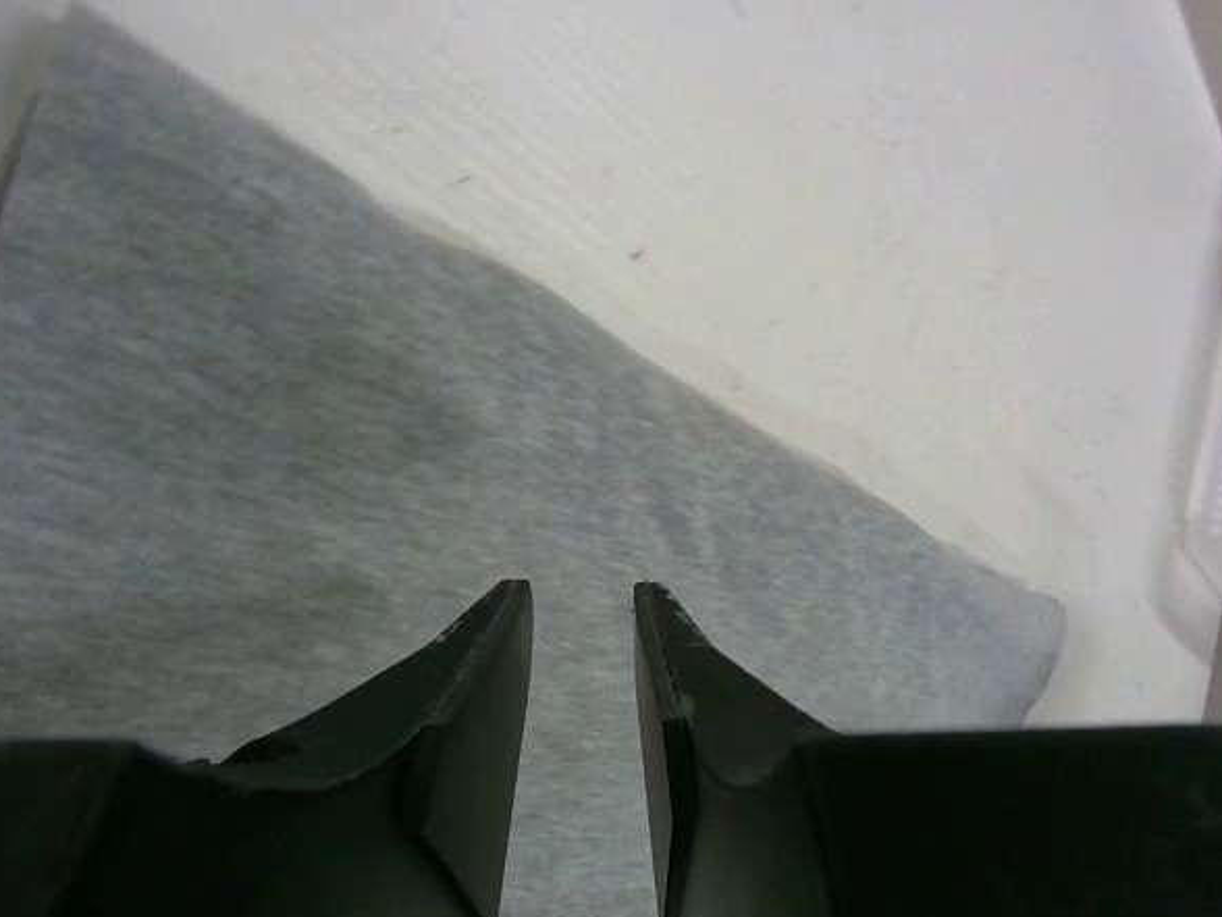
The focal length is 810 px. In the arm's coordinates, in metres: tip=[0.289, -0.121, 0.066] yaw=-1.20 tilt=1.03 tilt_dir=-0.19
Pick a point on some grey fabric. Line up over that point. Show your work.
Grey fabric: pixel (267, 425)
Spot straight below the gripper: (427, 570)
Error right in the image ~ -0.036 m
Error up in the image ~ 0.033 m
Image right, in the arm's axes = (cos(yaw), sin(yaw)) = (cos(-1.20), sin(-1.20)) = (0.362, -0.932)
Image up, in the arm's axes = (-sin(yaw), cos(yaw)) = (0.932, 0.362)
Move = error right * image right + error up * image up = -0.036 * (0.362, -0.932) + 0.033 * (0.932, 0.362) = (0.018, 0.045) m
Target = tip + move = (0.289, -0.121) + (0.018, 0.045) = (0.307, -0.076) m
Length of the move = sqrt(0.018**2 + 0.045**2) = 0.048 m
Lined up to begin with (within 0.02 m)? 0.048 >= 0.02, so no
